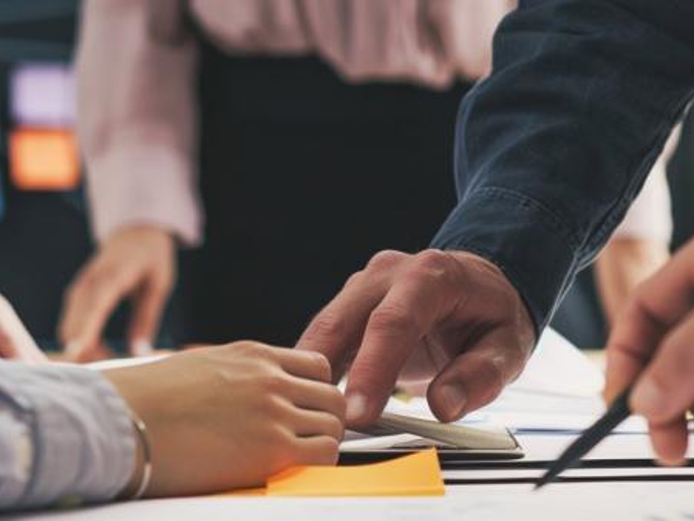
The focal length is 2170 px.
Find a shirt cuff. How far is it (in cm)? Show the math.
Position in the image: (61, 439)
Edge pixels: (19, 507), (98, 371)
Span in the image = √((98 − 19)² + (507 − 371)²) = 157 px
True span ≈ 6.4 cm
Depth = focal length × true span ÷ span in the image = 2170 × 6.4 ÷ 157 = 88.5 cm
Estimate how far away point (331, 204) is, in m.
1.68
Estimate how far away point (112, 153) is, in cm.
184.2
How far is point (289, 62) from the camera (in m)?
1.72
